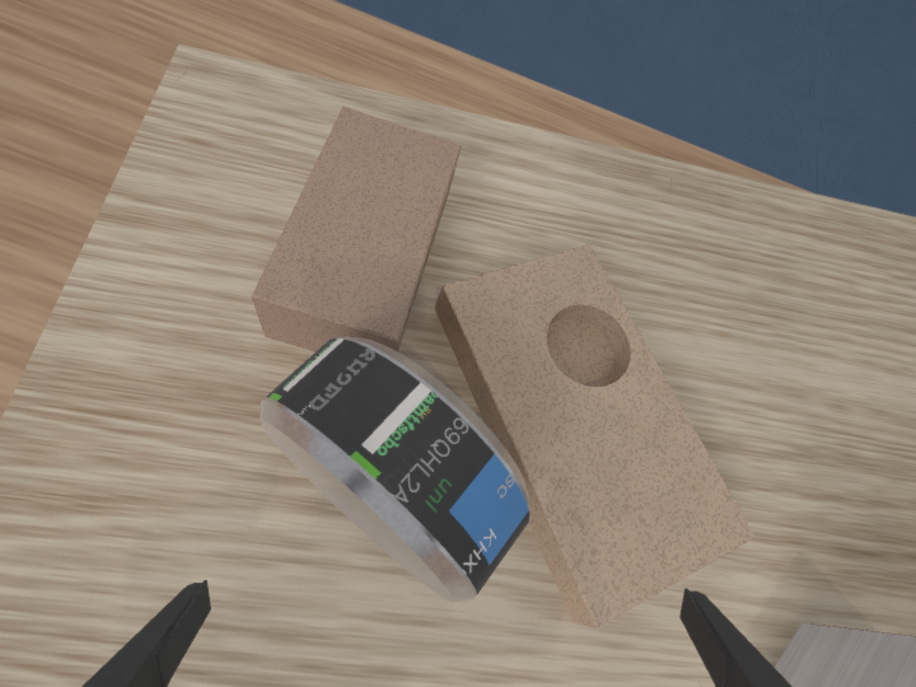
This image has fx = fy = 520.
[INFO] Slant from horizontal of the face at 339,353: 46 degrees
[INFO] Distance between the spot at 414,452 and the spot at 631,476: 111 millimetres
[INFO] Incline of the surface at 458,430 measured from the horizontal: 10 degrees
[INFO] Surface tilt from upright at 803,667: 0 degrees
